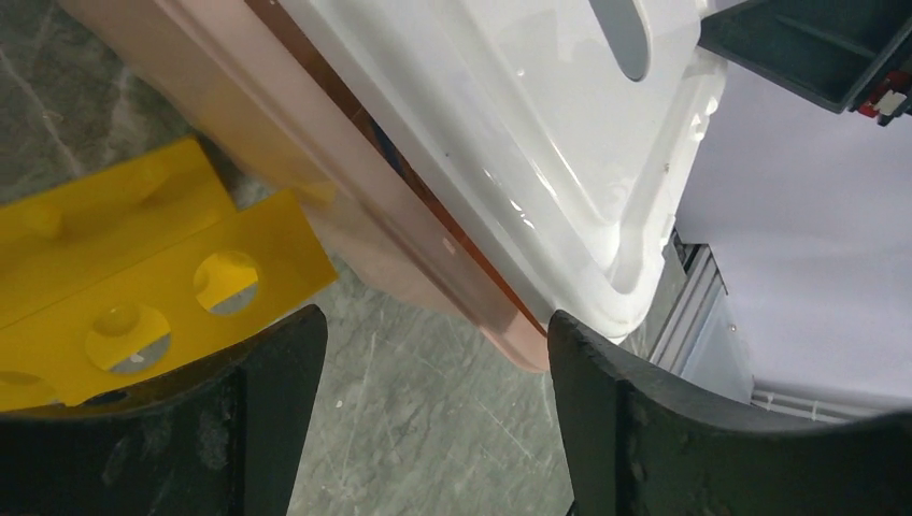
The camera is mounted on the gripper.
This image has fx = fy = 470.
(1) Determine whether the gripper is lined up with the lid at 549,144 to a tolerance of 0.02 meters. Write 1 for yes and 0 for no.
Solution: 0
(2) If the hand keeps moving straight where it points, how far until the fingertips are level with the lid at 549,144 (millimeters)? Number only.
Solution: 45
